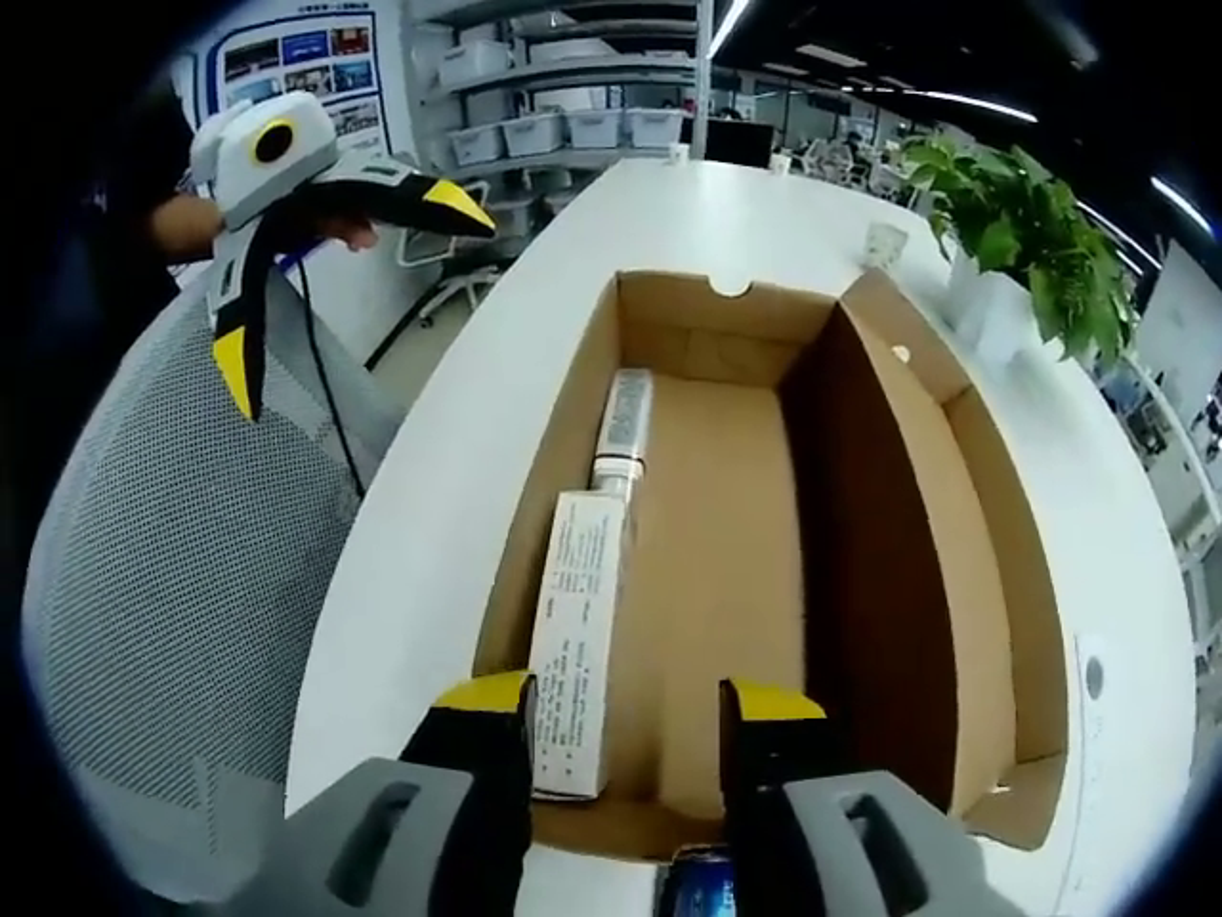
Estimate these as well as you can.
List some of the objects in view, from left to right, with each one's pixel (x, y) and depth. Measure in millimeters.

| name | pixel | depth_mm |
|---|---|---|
| white tube | [619, 461] | 218 |
| open cardboard box | [829, 507] | 213 |
| paper cup | [884, 243] | 440 |

